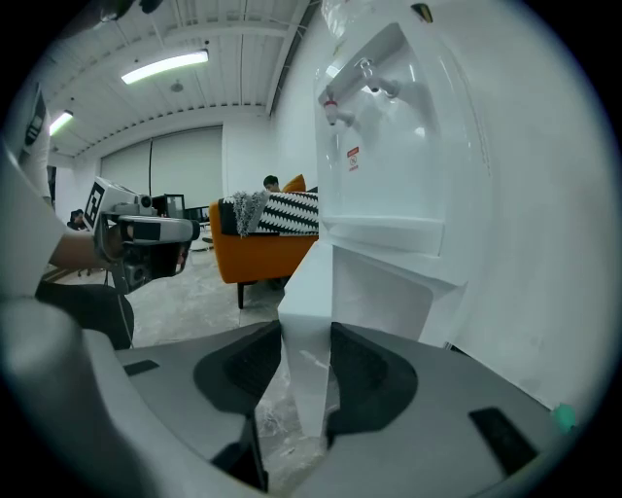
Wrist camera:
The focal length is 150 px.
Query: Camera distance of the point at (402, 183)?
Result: 6.6 in
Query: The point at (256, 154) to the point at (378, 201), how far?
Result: 127.1 in
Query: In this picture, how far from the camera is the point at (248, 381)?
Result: 2.3 in
